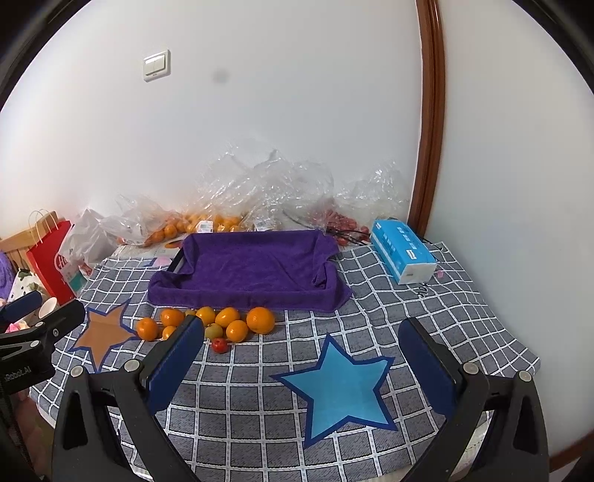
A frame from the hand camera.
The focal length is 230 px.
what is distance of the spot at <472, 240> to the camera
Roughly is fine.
About 46 cm.
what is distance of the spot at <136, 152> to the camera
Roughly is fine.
About 52 cm.
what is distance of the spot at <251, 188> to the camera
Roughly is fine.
About 57 cm.
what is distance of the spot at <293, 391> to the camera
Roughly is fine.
About 25 cm.
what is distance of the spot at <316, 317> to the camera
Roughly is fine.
About 36 cm.
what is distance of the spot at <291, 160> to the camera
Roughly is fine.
About 60 cm.
